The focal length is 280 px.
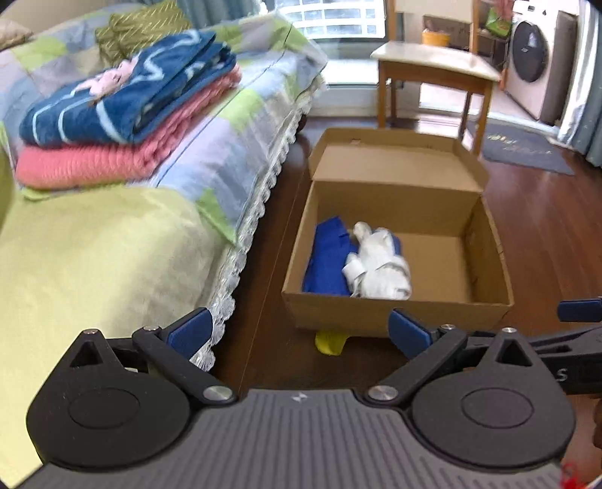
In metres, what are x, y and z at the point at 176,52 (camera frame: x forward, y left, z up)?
(0.416, 0.248, 0.378)

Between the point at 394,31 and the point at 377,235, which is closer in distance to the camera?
the point at 377,235

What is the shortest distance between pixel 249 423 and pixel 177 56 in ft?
1.942

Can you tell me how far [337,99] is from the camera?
1475 mm

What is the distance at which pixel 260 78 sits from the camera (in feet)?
2.374

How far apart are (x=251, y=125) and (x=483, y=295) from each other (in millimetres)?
607

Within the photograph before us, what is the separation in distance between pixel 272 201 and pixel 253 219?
331 millimetres

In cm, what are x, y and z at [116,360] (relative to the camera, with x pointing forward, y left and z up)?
(6.8, 5.8, -3.6)

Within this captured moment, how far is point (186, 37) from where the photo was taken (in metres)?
0.446

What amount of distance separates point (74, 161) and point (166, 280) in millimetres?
309

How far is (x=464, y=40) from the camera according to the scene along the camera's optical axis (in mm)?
2411

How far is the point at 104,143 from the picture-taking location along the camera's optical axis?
34.2cm

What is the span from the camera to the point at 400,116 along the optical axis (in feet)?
4.595

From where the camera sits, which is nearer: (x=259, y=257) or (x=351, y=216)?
(x=351, y=216)

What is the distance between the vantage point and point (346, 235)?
0.517 meters

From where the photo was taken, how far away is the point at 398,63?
29.51 inches

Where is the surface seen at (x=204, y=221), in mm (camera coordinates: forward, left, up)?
(448, 163, 40)

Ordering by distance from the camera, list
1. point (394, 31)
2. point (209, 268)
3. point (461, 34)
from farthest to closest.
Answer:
1. point (461, 34)
2. point (394, 31)
3. point (209, 268)

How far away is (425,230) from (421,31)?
53.48 inches

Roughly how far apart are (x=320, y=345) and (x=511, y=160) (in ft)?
4.160

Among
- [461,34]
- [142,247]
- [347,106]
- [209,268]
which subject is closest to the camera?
[142,247]

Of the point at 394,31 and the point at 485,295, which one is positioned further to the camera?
the point at 394,31

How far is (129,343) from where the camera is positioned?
0.083 metres
